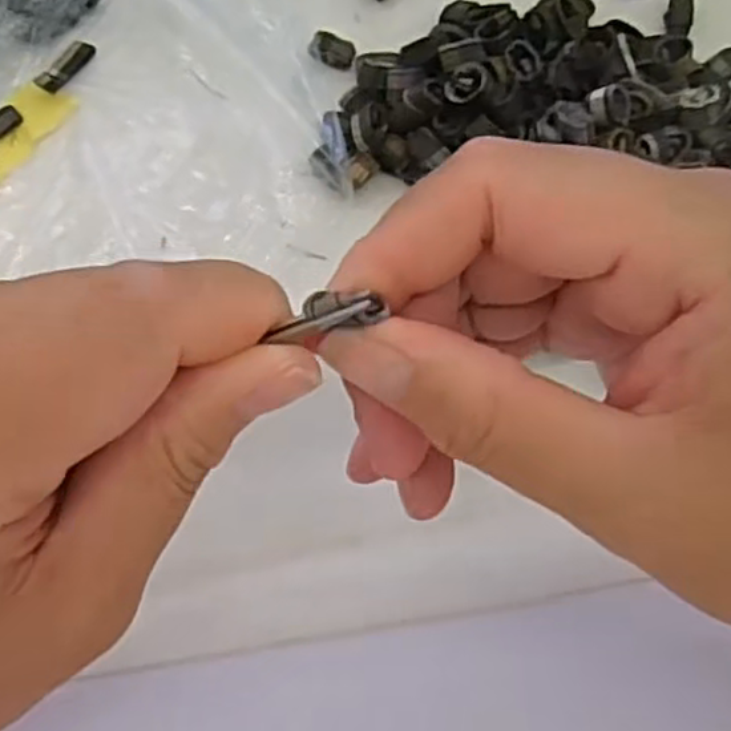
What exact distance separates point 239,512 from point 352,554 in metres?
0.039

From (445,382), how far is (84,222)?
0.658 feet

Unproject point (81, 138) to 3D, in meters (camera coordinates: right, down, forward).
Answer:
(-0.112, -0.089, 0.353)

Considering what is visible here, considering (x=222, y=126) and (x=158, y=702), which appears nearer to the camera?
(x=158, y=702)

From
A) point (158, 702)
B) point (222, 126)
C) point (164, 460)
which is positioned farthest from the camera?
point (222, 126)

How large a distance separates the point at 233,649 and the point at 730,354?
0.610 ft

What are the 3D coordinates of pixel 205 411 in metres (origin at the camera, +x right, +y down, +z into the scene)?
(-0.031, 0.009, 0.177)

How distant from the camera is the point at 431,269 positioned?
183mm

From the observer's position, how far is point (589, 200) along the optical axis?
172mm

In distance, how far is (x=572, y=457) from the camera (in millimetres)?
178

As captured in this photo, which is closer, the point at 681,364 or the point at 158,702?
the point at 681,364

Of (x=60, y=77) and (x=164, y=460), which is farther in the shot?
(x=60, y=77)

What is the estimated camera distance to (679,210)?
0.170 metres

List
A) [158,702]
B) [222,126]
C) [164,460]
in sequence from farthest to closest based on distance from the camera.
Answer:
[222,126] → [158,702] → [164,460]

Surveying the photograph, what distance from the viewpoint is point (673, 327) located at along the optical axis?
177mm

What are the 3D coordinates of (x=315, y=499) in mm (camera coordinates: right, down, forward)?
(-17, 43, 301)

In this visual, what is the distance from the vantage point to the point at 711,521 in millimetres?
176

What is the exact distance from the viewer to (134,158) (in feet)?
1.153

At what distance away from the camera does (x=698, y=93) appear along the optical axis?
1.106 ft

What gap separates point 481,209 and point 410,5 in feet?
0.782

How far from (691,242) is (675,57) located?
21.2 cm

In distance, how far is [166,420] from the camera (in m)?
0.177
